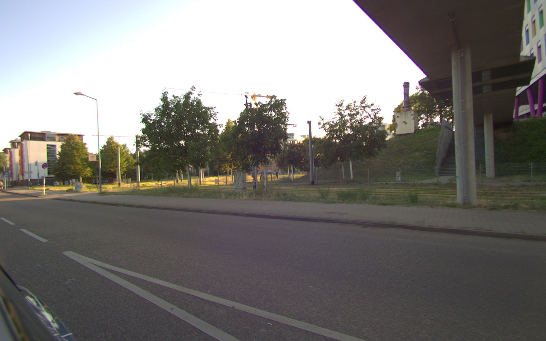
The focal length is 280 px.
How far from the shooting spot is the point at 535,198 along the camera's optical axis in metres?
13.1

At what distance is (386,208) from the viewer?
10.7 metres

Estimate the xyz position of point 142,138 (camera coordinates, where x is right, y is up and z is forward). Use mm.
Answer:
(-9563, 2307, 21538)

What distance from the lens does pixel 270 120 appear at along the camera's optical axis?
17117 mm

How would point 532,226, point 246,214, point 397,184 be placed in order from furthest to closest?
point 397,184 → point 246,214 → point 532,226

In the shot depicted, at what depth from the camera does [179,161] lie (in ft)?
76.0

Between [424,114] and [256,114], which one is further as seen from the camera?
[424,114]

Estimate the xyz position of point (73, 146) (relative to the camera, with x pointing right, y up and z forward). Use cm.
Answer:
(-3665, 425, 5335)

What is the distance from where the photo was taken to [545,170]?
24.4m

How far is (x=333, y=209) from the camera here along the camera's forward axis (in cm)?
1122

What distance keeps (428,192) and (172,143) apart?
57.5 feet

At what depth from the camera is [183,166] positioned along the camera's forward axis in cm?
2078

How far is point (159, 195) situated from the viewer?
21.1 m

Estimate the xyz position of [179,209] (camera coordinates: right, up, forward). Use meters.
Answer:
(-4.05, -1.78, 12.89)

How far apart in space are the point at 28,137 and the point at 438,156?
9864 cm

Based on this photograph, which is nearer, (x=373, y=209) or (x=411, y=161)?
(x=373, y=209)

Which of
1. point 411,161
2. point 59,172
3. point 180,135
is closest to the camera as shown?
point 180,135

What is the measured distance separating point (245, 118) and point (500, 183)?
17.7 metres

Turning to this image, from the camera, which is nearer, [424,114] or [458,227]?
[458,227]

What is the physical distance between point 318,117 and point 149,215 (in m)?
22.4

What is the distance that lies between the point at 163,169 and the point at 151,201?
412cm

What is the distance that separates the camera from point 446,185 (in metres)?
20.4

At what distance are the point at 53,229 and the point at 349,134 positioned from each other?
24516mm
